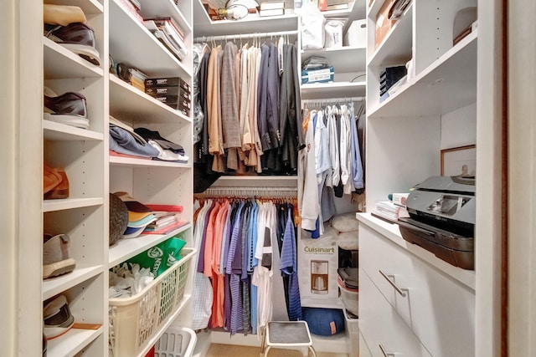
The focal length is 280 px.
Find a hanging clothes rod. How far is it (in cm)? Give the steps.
Position in the image: (244, 36)
Opposite edges: (193, 39), (297, 33)
Size in the image = √((297 - 193)² + (39 - 33)²) = 104 px
Actual size ≈ 71.7 cm
Depth = focal length · actual size / size in the image = 280 · 71.7 / 104 = 193.0 cm
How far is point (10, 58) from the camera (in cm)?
61.4
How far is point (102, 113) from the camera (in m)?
0.969
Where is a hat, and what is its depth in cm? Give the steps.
Position in the image: (117, 218)
Opposite edges: (114, 243), (116, 196)
Size in the image = √((116 - 114)² + (243 - 196)²) = 47 px
Actual size ≈ 19.6 cm
Depth = focal length · actual size / size in the image = 280 · 19.6 / 47 = 116.8 cm
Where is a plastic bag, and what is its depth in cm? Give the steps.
Position in the image: (160, 256)
Opposite edges: (127, 262), (185, 244)
Size in the image = √((185 - 127)² + (262 - 244)²) = 61 px
Actual size ≈ 28.7 cm
Depth = focal length · actual size / size in the image = 280 · 28.7 / 61 = 131.7 cm
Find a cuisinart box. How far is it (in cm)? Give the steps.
Position in the image: (318, 265)
Opposite edges: (316, 298), (326, 226)
Size in the image = √((326 - 316)² + (298 - 226)²) = 73 px
Actual size ≈ 51.4 cm
Depth = focal length · actual size / size in the image = 280 · 51.4 / 73 = 197.2 cm
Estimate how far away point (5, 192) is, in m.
0.614
